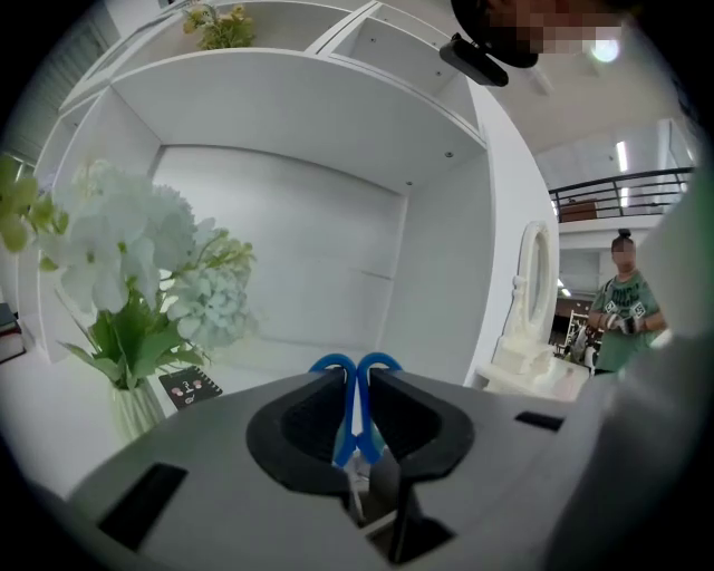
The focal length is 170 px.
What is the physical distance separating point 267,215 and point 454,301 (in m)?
0.403

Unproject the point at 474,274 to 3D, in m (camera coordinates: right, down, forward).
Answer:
(0.173, -0.016, 0.217)

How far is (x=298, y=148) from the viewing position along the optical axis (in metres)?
0.296

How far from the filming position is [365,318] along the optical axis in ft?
1.352

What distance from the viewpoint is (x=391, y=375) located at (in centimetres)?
9.3

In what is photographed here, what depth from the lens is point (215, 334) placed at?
0.063 metres

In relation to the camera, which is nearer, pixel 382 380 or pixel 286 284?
pixel 382 380

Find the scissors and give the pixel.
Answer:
[355,400]

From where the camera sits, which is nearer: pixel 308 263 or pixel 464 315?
pixel 464 315

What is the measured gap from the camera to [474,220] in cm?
22.3

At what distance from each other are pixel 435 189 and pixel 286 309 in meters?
0.418

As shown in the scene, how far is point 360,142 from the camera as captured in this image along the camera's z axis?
25.9 centimetres

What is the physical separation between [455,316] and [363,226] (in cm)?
28.4

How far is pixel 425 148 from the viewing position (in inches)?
9.42

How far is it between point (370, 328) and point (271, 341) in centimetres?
23.8

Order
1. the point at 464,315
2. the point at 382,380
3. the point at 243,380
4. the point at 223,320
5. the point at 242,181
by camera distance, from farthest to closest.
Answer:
the point at 242,181, the point at 243,380, the point at 464,315, the point at 382,380, the point at 223,320

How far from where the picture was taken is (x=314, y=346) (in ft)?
1.214

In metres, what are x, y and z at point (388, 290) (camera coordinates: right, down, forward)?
(0.082, 0.013, 0.427)
